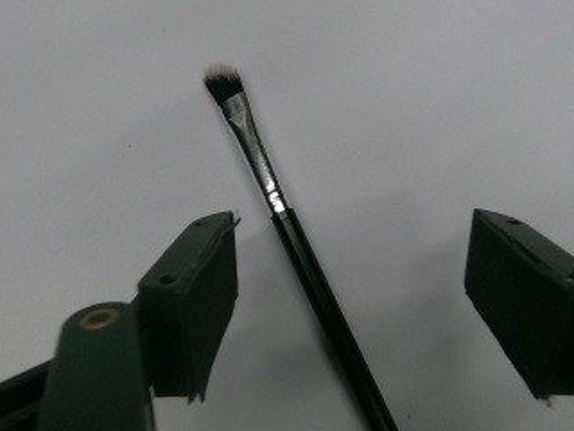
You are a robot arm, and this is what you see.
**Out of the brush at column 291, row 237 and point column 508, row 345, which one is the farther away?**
the brush at column 291, row 237

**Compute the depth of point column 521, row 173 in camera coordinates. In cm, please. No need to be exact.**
12 cm

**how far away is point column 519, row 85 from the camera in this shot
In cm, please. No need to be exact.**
12 cm

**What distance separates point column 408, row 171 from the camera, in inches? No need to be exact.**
5 in

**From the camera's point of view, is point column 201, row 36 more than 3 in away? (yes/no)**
yes

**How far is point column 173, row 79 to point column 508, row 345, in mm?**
126 mm

